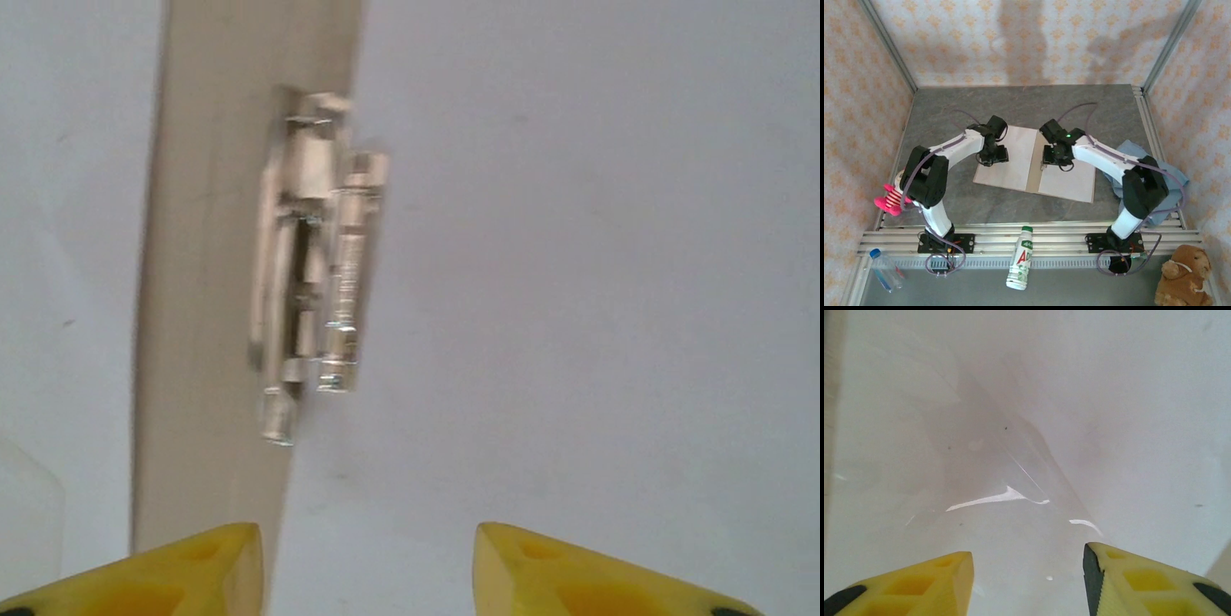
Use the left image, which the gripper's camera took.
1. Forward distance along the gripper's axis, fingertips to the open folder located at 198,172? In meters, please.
0.105 meters
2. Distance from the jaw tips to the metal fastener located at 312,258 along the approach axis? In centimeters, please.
9.2 centimeters
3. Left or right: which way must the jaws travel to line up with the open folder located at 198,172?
left
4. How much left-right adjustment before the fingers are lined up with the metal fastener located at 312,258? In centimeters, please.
1.7 centimeters to the left
